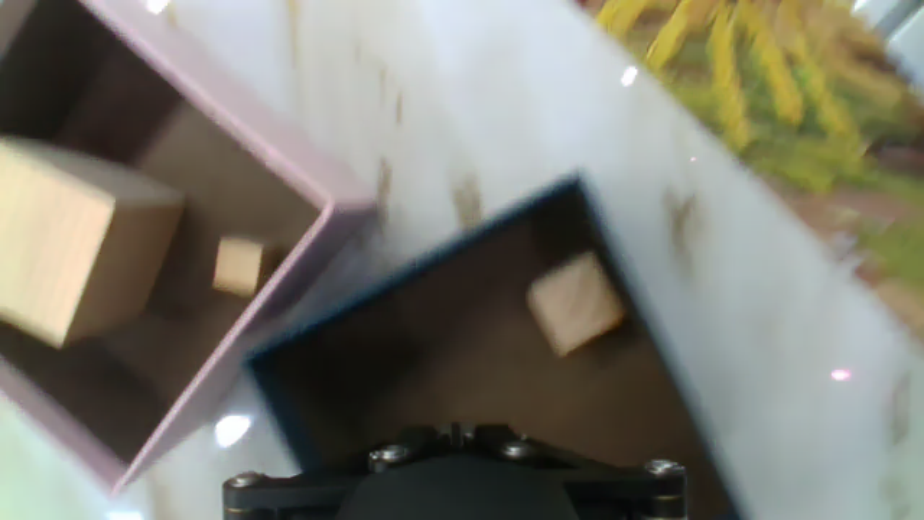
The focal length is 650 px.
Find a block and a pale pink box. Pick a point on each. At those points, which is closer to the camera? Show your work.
Block: pixel (575, 305), depth ~ 28.1 cm
Pale pink box: pixel (117, 91), depth ~ 31.0 cm
Comparison: 28.1 < 31.0
Closer to the camera: block
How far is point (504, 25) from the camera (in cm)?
29.5
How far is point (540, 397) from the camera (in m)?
0.313
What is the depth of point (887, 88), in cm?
28.7
